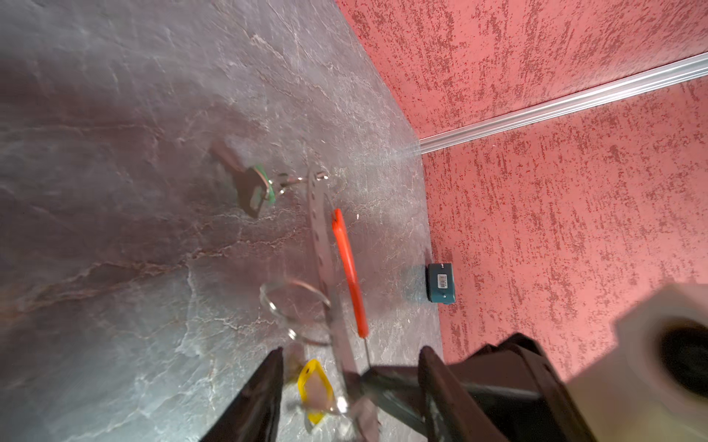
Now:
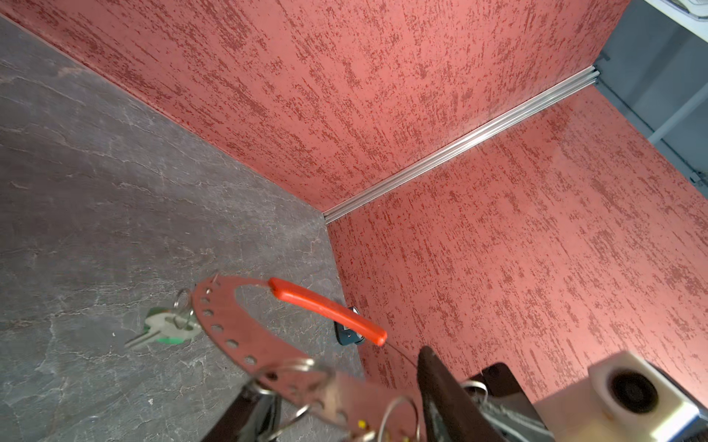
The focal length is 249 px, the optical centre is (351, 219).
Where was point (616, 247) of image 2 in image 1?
out of view
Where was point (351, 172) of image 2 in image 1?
[483, 93]
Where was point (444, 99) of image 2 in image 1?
out of view
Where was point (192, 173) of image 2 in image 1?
[324, 48]
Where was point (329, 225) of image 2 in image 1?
[418, 158]
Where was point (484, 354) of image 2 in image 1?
[597, 353]
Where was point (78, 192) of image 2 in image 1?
[204, 33]
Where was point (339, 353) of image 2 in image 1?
[428, 309]
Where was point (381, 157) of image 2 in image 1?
[534, 78]
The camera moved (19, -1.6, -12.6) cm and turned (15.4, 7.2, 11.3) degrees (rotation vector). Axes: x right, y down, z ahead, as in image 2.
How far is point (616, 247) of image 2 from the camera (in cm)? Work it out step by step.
Same point in image 1: out of view, so can't triangulate
Estimated depth ≈ 63.2 cm
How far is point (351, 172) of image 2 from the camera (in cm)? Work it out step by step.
Same point in image 1: (483, 93)
Lens distortion: small, but non-square pixels can throw off triangulation
Estimated depth ≈ 81.6 cm
